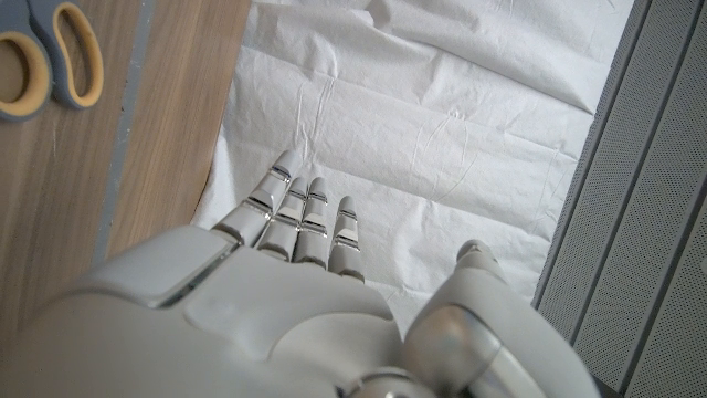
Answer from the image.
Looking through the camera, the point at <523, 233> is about 678 mm away.
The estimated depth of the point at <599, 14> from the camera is 610 mm.
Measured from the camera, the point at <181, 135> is 370 mm away.
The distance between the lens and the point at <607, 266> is 1019 mm.
